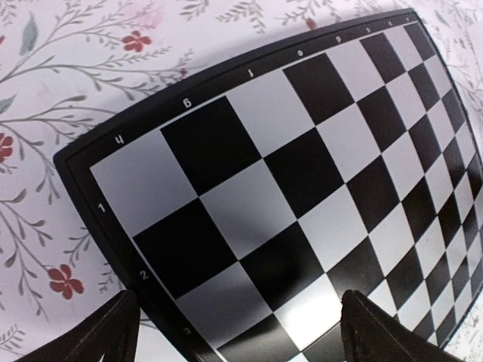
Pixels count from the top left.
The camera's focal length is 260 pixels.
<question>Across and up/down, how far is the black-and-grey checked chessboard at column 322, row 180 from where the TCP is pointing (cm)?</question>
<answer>Move 3.9cm to the right and 3.4cm up to align with the black-and-grey checked chessboard at column 322, row 180.</answer>
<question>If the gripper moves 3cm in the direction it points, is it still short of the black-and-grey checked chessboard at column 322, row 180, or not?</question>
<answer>yes</answer>
